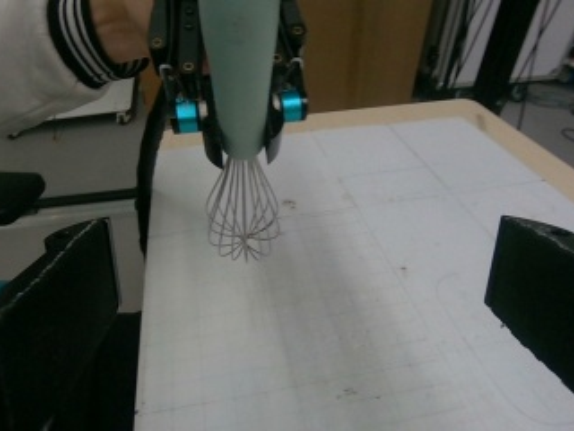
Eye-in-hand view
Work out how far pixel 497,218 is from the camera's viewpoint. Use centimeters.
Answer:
46.2 centimeters
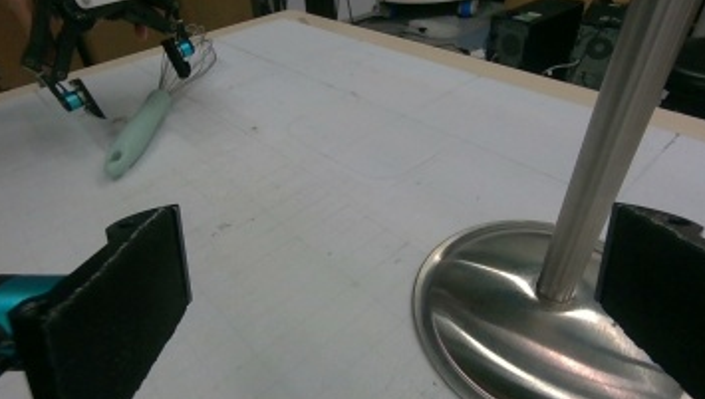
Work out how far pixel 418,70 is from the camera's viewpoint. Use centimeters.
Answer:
50.3 centimeters
